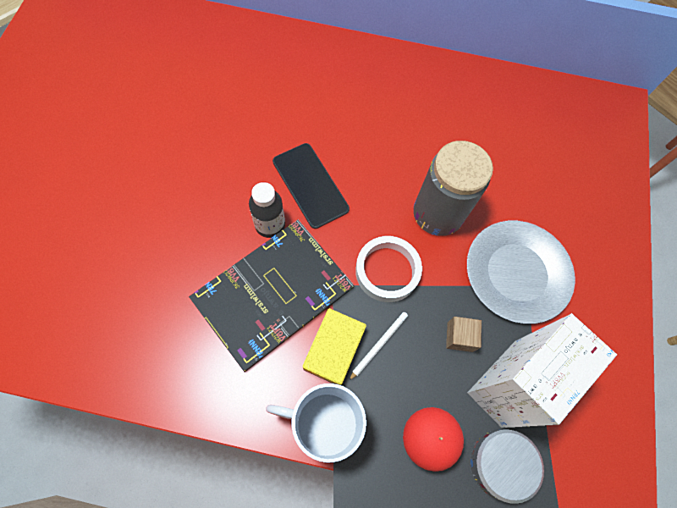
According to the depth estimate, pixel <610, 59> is 32.8 inches from the camera.
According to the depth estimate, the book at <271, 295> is 27.1 inches from the camera.
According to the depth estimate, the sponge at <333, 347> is 25.5 inches from the camera.
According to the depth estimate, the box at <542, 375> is 20.1 inches from the camera.
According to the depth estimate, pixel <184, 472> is 57.0 inches from the camera.
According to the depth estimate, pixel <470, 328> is 25.9 inches from the camera.
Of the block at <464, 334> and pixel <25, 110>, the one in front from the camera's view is the block at <464, 334>.
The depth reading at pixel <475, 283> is 27.9 inches.
